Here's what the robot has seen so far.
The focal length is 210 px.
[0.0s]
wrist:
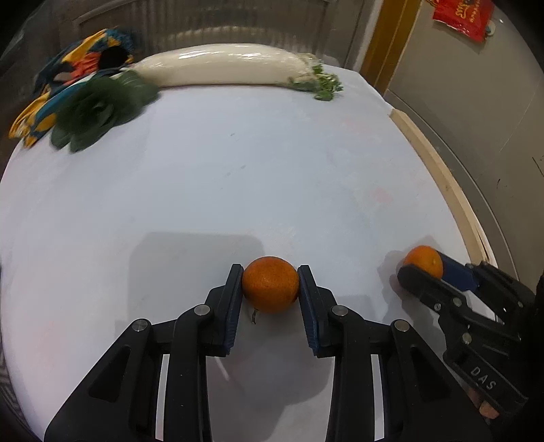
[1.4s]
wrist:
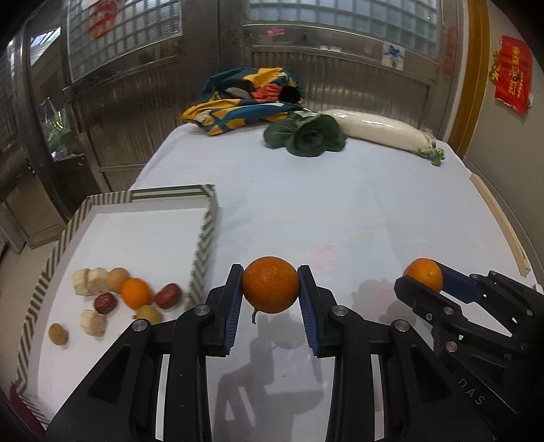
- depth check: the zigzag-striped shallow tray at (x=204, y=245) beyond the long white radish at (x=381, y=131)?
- No.
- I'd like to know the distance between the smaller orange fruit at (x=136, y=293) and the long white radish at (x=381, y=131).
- Approx. 52.9 centimetres.
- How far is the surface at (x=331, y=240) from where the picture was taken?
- Approx. 23.1 centimetres.
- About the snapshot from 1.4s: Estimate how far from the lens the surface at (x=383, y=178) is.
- Approx. 32.5 centimetres.
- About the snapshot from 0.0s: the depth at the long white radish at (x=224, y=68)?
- Approx. 23.9 centimetres.
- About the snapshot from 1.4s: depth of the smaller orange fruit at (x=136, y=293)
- Approx. 15.2 centimetres.
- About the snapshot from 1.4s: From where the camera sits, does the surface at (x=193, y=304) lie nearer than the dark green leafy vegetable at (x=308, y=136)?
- Yes.
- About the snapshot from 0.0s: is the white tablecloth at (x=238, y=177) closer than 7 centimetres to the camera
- No.
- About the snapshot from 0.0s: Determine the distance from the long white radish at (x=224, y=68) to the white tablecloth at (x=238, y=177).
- Approx. 19.9 centimetres.
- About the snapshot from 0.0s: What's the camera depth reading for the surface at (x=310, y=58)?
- Approx. 24.9 centimetres.
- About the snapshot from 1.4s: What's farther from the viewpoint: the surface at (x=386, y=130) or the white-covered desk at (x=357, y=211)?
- The surface at (x=386, y=130).
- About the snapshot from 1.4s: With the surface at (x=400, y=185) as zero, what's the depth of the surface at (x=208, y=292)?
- Approx. -13.1 centimetres.
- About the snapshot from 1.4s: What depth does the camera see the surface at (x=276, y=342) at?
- Approx. 15.4 centimetres.
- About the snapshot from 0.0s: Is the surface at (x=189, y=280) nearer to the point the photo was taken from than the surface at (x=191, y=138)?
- Yes.
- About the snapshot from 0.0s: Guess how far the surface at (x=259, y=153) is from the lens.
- Approx. 19.2 centimetres.
